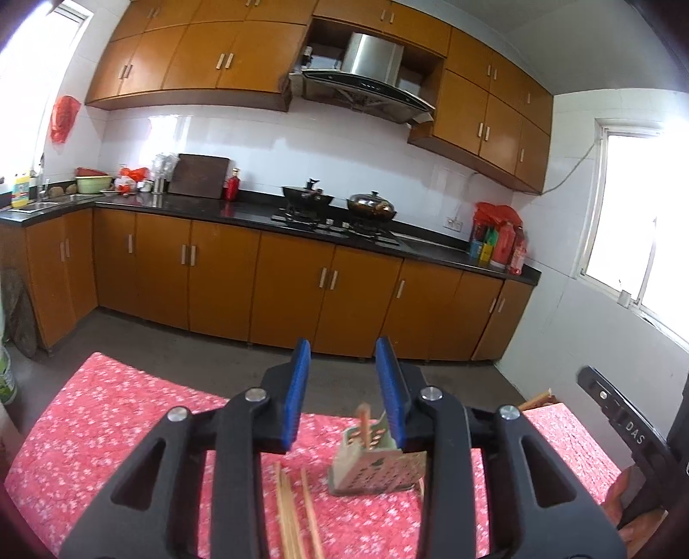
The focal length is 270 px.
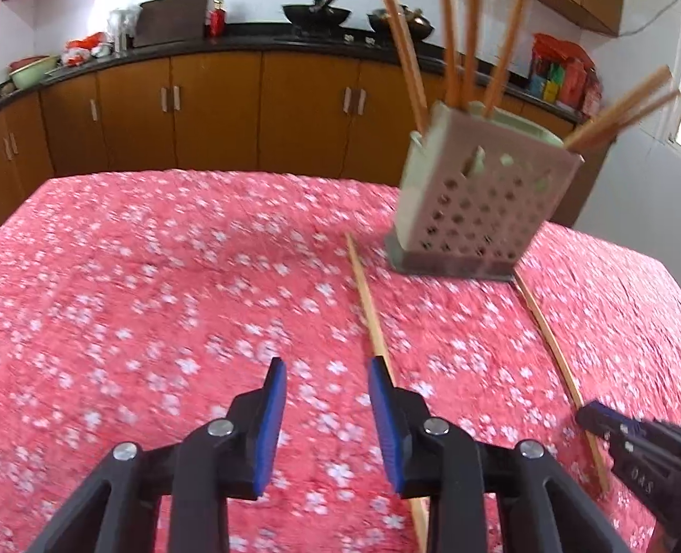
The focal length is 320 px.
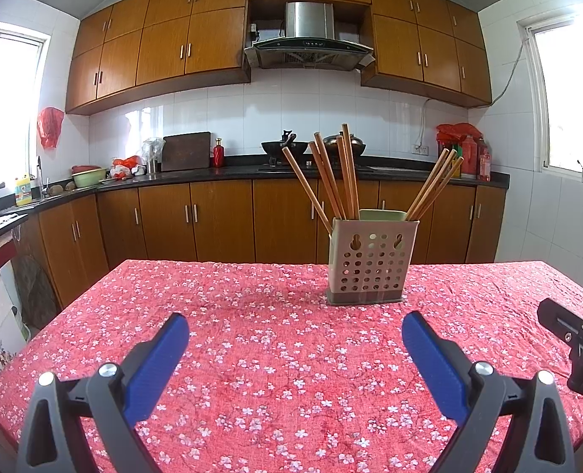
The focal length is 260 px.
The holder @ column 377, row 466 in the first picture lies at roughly 23 cm from the camera.
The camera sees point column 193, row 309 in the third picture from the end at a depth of 126 cm.
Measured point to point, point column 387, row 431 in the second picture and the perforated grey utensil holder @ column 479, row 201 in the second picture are 18 cm apart.
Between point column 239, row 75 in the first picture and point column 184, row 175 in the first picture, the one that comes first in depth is point column 239, row 75 in the first picture.
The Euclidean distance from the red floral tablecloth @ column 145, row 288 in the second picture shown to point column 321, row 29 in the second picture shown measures 137 cm.
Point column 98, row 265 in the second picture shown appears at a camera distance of 21 cm.
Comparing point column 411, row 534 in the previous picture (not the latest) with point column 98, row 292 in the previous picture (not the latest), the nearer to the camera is point column 411, row 534 in the previous picture (not the latest).
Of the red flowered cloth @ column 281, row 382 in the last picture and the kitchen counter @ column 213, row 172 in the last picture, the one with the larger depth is the kitchen counter.
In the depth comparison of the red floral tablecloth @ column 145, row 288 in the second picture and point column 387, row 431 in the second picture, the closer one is point column 387, row 431 in the second picture.
